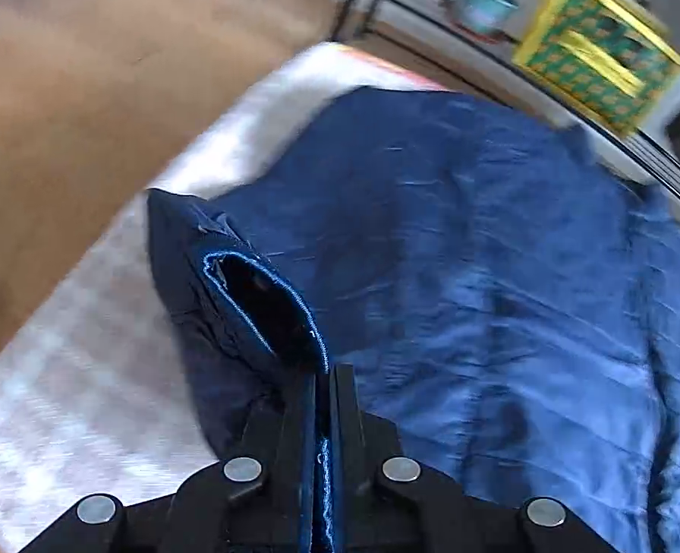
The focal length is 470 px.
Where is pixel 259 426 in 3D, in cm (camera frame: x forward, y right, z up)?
(9.1, -1.6, -3.1)

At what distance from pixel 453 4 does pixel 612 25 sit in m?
0.388

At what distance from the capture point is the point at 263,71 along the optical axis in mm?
1022

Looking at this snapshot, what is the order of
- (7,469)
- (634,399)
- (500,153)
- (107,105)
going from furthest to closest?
(107,105) → (500,153) → (634,399) → (7,469)

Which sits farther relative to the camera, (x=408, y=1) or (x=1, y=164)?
(x=408, y=1)

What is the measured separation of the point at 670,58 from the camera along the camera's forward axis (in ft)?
2.506

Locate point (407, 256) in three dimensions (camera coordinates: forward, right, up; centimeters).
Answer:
(35.7, 5.2, 1.5)

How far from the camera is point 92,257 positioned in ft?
1.033

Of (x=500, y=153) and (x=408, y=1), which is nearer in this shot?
(x=500, y=153)

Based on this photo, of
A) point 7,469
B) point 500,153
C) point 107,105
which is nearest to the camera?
point 7,469

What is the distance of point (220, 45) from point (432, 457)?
108.2cm

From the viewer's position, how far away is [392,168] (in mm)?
406

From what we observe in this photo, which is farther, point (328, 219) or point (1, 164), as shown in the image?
point (1, 164)

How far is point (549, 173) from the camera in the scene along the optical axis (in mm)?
499

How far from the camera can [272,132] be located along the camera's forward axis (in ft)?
1.475

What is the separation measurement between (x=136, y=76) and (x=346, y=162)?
0.726 metres

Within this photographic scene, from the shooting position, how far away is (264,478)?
0.248 feet

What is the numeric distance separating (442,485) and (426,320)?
0.257 m

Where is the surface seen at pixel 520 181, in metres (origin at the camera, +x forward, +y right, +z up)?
(0.463, 0.192, 0.099)

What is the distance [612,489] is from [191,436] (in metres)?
0.309

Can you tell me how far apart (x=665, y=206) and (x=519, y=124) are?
278 millimetres

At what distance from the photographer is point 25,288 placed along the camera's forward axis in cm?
55.3

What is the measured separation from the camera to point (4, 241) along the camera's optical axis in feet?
1.882
